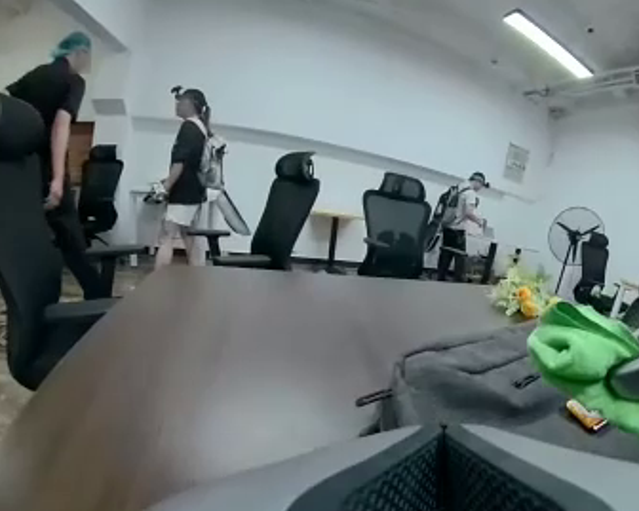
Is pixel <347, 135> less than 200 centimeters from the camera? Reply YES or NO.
NO

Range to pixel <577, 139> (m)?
2.941 meters

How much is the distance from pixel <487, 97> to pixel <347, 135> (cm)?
202.0 centimeters

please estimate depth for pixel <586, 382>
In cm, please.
12.1 centimeters

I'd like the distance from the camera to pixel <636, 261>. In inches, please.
77.6 inches

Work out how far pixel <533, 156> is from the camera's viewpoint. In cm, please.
346.3 centimeters

